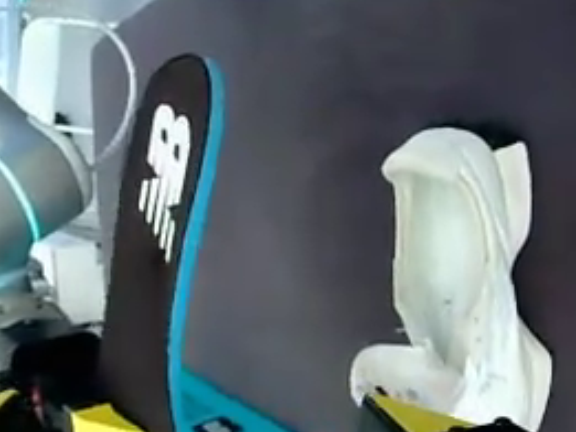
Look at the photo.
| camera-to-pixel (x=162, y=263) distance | 17.1 centimetres. |
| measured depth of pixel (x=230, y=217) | 62.9 centimetres. |
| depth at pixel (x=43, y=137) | 39.9 centimetres. |
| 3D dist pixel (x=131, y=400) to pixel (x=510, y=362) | 25.1 centimetres. |
